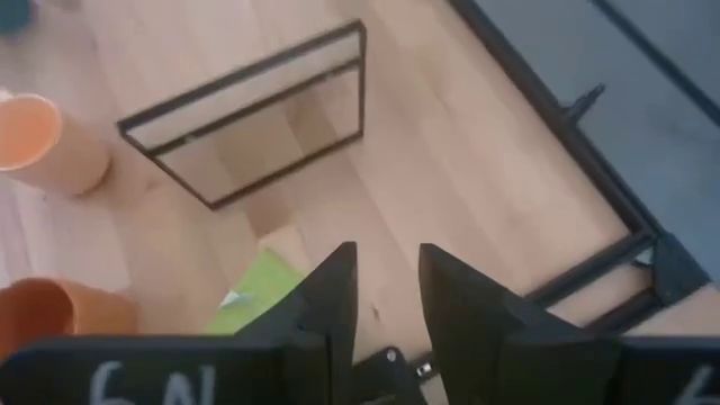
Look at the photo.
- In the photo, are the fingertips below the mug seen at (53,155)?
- Yes.
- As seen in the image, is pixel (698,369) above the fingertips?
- No.
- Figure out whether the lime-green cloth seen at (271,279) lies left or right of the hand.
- Left.
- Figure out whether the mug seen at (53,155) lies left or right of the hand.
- Left.
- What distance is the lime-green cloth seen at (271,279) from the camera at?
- 0.392 metres.
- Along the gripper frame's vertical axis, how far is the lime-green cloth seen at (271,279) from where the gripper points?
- 0.157 metres down.
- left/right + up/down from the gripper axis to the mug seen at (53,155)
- 0.316 metres left and 0.026 metres down.
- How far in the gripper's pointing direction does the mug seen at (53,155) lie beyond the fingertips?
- 0.258 metres.
